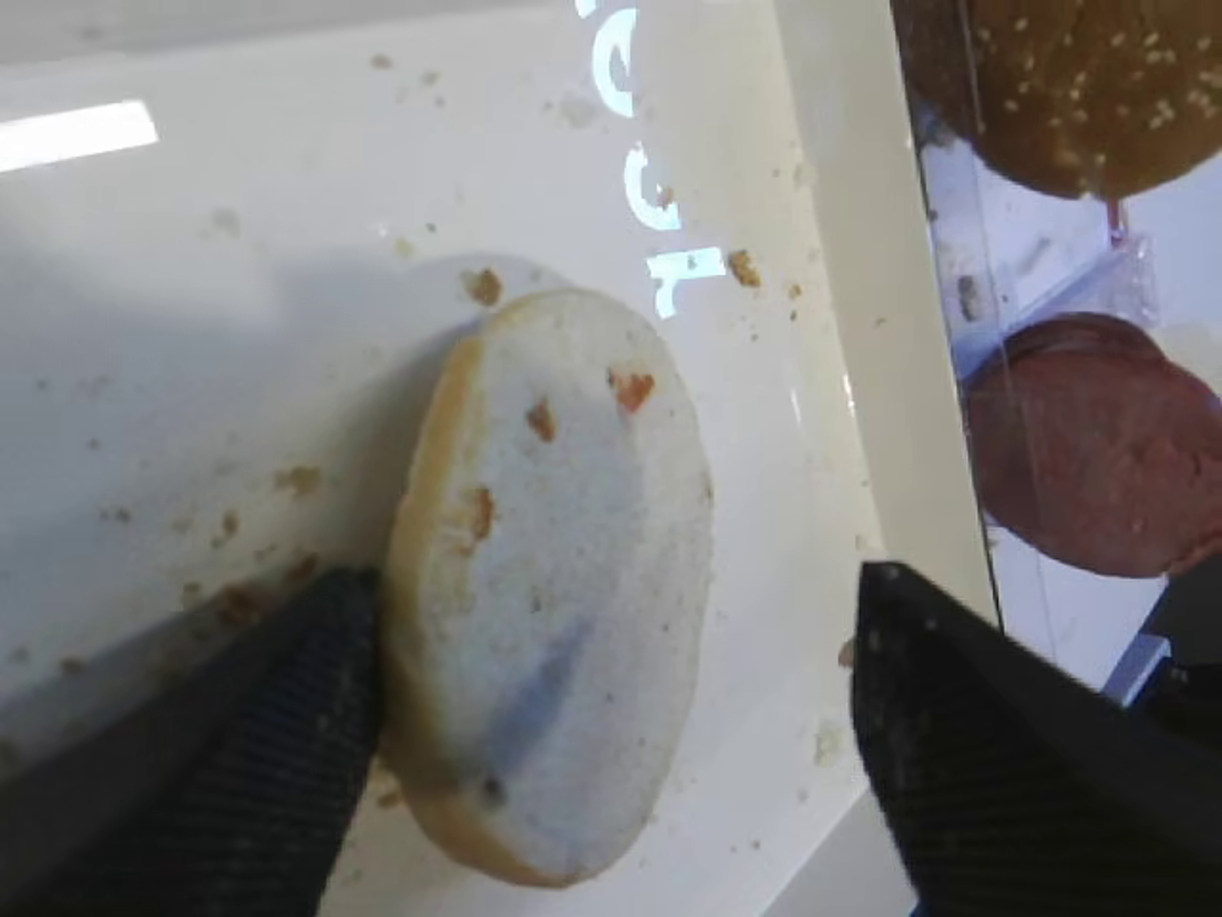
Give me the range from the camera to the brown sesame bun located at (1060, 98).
20.7 cm.

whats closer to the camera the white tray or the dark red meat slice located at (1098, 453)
Should be the white tray.

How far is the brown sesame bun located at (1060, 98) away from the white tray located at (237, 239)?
It's about 17.4 cm.

